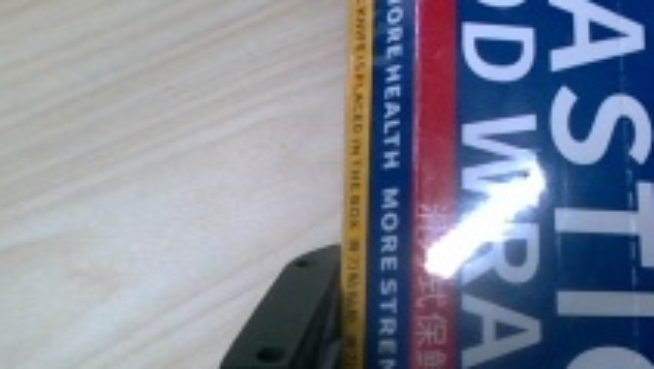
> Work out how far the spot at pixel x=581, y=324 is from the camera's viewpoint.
7.5 centimetres
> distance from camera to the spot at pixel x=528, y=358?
7.4 centimetres
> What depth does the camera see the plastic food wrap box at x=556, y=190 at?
8.0 centimetres
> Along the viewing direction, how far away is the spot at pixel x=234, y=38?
20.7 centimetres
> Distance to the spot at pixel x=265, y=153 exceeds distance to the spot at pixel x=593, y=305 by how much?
12.6 centimetres
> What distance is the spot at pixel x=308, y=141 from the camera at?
20.1 centimetres
